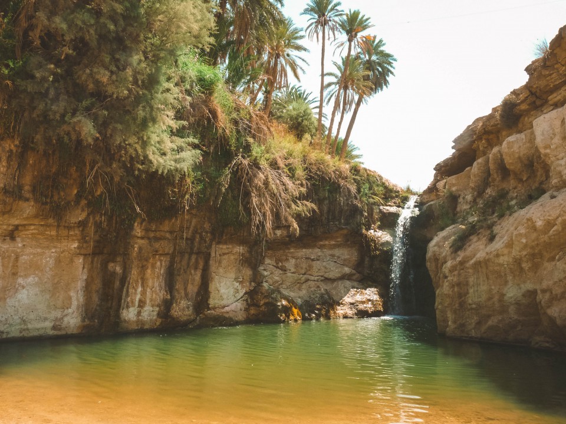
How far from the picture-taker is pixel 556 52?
13602 mm

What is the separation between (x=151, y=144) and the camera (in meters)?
11.2

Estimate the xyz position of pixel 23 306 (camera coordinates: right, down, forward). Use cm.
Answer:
(-583, 213, 1054)

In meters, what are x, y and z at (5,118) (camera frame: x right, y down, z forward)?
(-6.07, -2.04, 10.25)

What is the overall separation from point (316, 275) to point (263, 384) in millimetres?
10789

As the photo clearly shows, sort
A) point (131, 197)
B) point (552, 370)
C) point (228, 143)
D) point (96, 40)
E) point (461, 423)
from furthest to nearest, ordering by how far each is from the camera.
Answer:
point (228, 143) → point (131, 197) → point (96, 40) → point (552, 370) → point (461, 423)

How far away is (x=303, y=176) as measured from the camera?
57.4 feet

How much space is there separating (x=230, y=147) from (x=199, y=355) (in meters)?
7.58

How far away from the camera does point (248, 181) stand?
49.1 feet

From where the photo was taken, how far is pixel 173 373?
7.34 m

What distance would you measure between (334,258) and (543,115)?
865cm

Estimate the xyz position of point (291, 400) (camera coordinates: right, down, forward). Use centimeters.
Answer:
(11, 243, 604)

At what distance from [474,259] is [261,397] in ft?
26.1

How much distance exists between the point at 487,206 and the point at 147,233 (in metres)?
10.2

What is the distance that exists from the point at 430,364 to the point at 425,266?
10.7m

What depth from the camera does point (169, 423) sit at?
4.99m

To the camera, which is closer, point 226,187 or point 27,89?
point 27,89

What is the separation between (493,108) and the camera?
55.2ft

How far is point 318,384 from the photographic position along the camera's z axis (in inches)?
271

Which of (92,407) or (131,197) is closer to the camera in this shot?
(92,407)

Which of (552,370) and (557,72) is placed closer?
(552,370)

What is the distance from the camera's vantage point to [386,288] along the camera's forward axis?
61.8ft

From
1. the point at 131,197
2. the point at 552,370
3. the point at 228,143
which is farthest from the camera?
the point at 228,143
